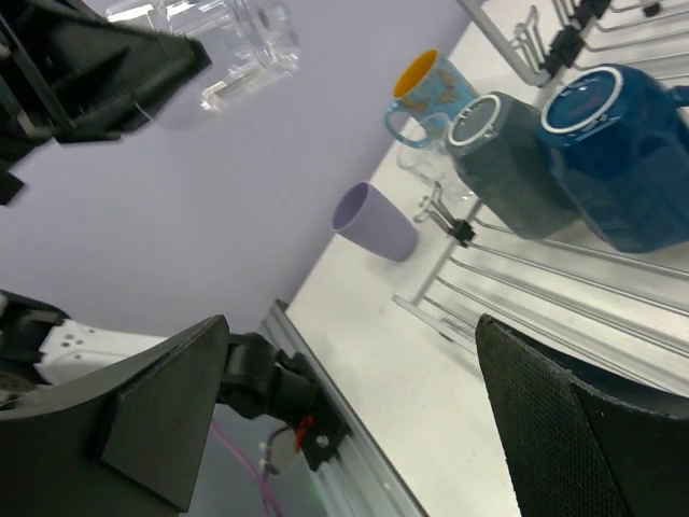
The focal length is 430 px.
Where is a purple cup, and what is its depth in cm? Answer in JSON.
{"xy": [367, 220], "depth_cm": 52.7}
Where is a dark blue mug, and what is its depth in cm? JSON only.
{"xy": [614, 131], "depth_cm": 22.7}
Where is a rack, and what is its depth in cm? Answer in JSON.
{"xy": [608, 307], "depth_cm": 33.6}
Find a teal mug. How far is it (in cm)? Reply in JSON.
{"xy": [432, 86], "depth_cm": 55.0}
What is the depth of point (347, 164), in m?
0.82
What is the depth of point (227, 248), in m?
0.78
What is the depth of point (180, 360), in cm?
10.8
